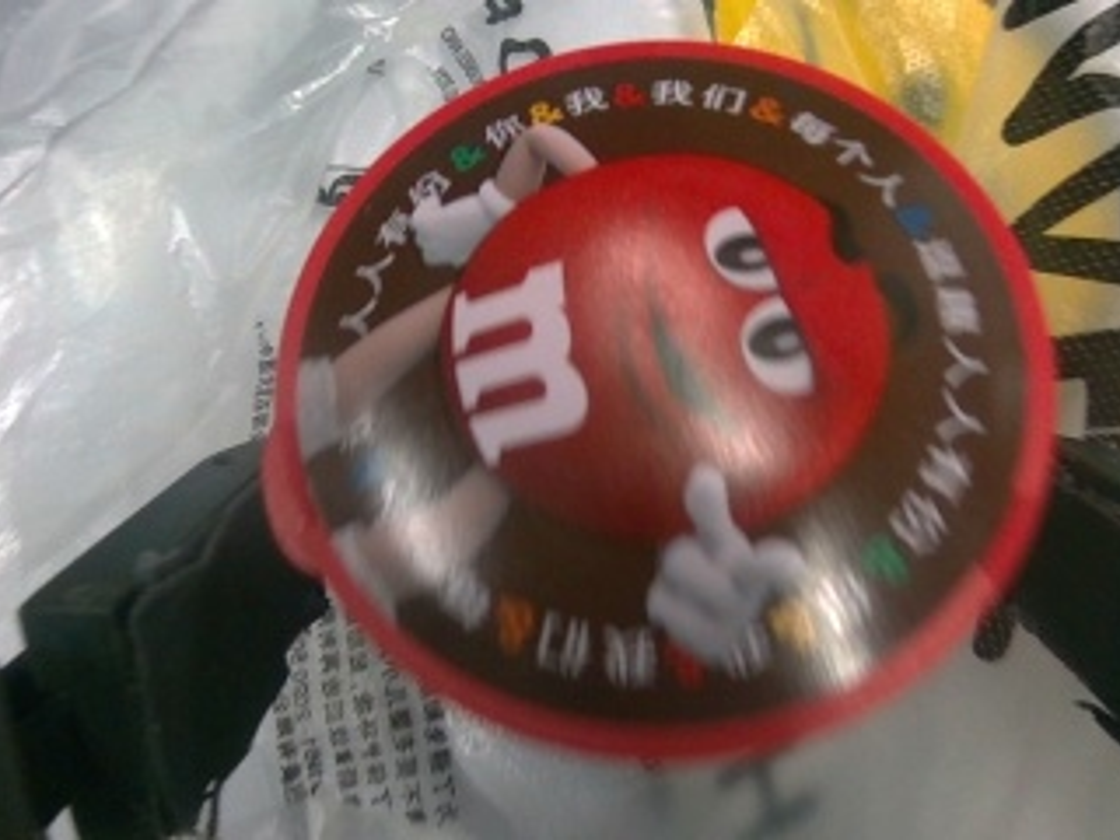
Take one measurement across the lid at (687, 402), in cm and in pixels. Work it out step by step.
Physical size ≈ 6.1 cm
Edge pixels: (281, 350), (1048, 449)
Size in the image = √((1048 - 281)² + (449 - 350)²) = 773 px
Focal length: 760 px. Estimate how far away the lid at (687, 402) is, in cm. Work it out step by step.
Depth = focal length · physical size / size in the image = 760 · 6.1 / 773 = 6.0 cm
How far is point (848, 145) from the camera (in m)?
0.065
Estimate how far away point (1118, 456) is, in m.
0.075
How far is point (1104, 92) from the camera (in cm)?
9.9
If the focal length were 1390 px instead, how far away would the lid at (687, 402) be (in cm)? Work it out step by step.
Depth = focal length · physical size / size in the image = 1390 · 6.1 / 773 = 11.0 cm
